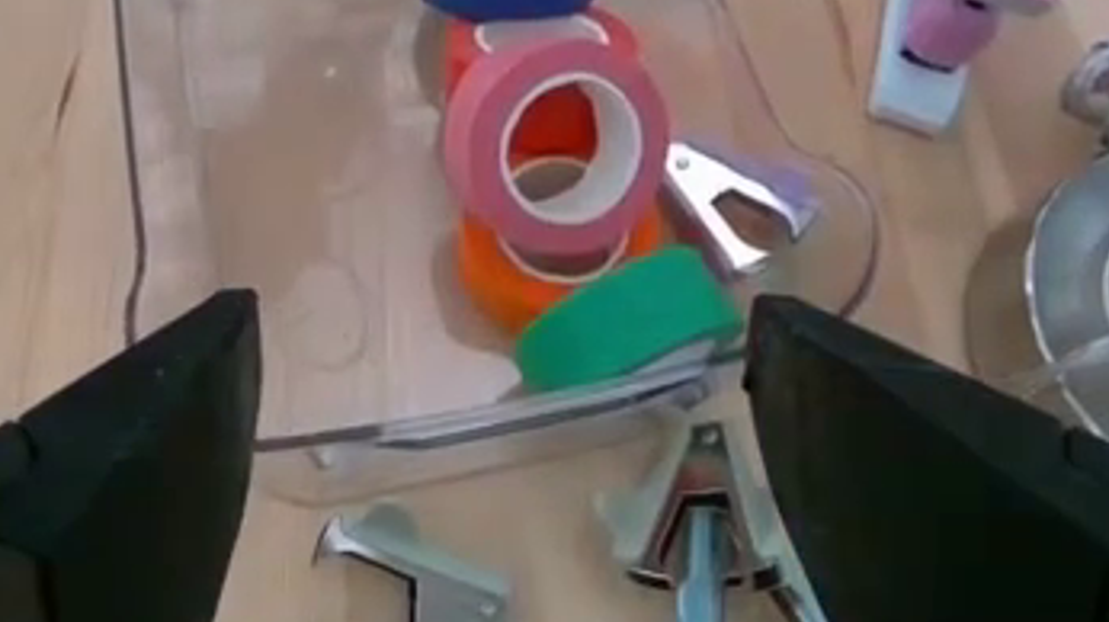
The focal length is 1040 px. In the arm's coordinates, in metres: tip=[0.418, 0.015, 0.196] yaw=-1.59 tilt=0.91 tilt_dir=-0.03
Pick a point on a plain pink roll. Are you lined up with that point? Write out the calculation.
Plain pink roll: pixel (581, 219)
Where the gripper would land if lowered straight down: (444, 618)
Error right in the picture ≈ 0.038 m
Error up in the picture ≈ 0.099 m
Picture right, in the arm's axes = (cos(yaw), sin(yaw)) = (cos(-1.59), sin(-1.59)) = (-0.019, -1.000)
Picture up, in the arm's axes = (-sin(yaw), cos(yaw)) = (1.000, -0.019)
Move = error right * picture right + error up * picture up = 0.038 * (-0.019, -1.000) + 0.099 * (1.000, -0.019) = (0.098, -0.040) m
Goal = tip + move = (0.418, 0.015) + (0.098, -0.040) = (0.516, -0.025) m
Distance to move = sqrt(0.098^2 + (-0.040)^2) = 0.106 m
Lined up (within 0.02 m)? 0.106 >= 0.02, so no
